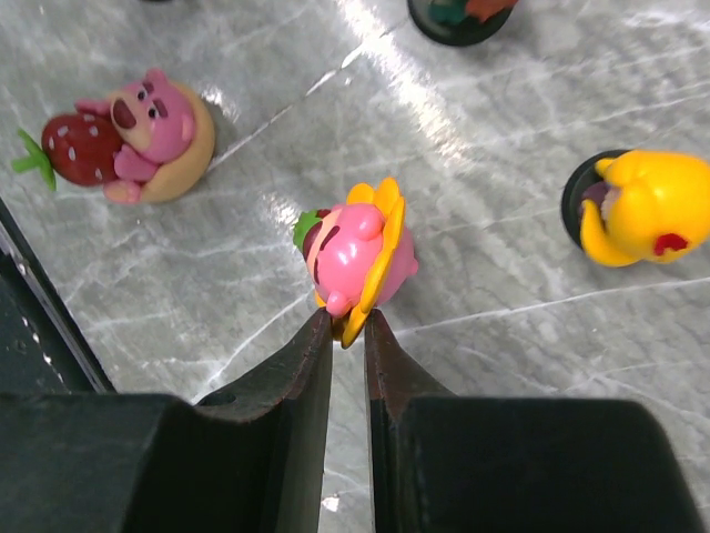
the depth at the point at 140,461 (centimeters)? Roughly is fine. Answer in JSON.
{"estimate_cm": 3}
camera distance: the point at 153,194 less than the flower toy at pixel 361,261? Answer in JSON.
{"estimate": false}
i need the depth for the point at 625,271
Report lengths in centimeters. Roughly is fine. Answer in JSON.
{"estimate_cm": 19}
